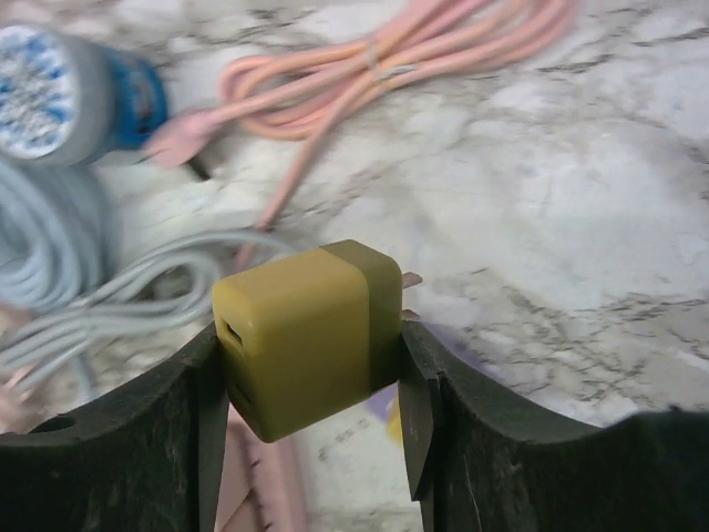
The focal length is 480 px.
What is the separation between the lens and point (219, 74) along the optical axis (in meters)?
0.263

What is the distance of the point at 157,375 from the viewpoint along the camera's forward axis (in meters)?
0.094

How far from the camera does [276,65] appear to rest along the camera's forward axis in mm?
231

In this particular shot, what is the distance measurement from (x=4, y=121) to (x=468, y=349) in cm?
25.8

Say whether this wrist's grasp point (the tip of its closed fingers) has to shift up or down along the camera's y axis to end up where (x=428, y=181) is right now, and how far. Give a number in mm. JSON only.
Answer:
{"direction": "up", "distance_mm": 63}

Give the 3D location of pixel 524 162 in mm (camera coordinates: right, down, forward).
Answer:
(83, -51, 238)

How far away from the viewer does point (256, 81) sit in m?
0.234

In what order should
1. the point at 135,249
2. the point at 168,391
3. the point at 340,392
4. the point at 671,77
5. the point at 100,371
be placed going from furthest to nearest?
1. the point at 100,371
2. the point at 135,249
3. the point at 671,77
4. the point at 340,392
5. the point at 168,391

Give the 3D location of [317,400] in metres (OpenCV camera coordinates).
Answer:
(-0.010, 0.034, 0.122)

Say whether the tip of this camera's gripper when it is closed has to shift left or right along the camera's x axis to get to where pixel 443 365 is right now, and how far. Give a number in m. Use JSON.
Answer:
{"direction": "right", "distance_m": 0.030}

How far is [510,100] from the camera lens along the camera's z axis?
0.766 feet

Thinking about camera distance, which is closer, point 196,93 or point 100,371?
point 196,93

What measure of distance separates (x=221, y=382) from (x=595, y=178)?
20.9cm

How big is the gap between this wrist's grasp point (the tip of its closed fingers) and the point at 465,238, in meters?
0.128

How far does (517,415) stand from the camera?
0.076 metres

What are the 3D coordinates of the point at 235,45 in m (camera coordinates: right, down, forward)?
(-0.065, -0.119, 0.259)

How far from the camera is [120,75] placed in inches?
9.31

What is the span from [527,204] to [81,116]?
0.707ft

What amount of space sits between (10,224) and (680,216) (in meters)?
0.381

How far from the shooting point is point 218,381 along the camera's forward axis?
0.093 meters

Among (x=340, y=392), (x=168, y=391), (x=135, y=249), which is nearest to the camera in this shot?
(x=168, y=391)

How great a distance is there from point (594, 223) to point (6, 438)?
0.250 m

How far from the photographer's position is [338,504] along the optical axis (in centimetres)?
30.3

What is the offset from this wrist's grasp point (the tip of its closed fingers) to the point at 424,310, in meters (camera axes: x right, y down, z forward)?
(0.050, 0.005, 0.116)

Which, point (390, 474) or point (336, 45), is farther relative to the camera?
point (336, 45)

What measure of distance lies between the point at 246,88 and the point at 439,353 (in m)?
0.180

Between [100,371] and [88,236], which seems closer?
[88,236]
